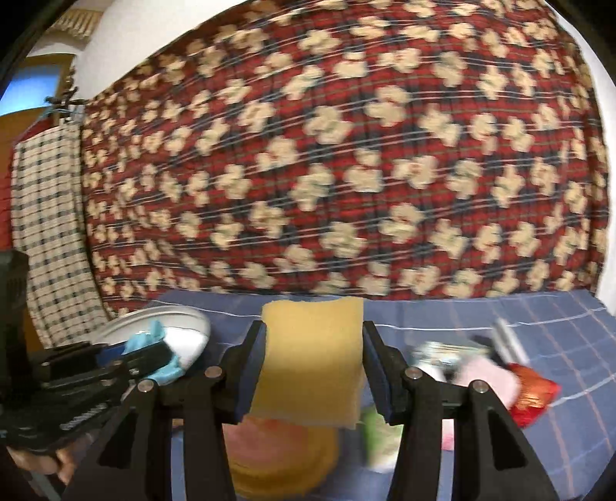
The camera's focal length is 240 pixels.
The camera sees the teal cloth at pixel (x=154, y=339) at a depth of 15 cm.
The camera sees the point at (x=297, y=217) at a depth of 43 cm.
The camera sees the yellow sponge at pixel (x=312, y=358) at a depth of 10 cm.
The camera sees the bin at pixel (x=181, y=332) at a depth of 37 cm.
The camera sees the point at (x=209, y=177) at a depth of 44 cm.
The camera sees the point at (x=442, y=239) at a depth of 39 cm.
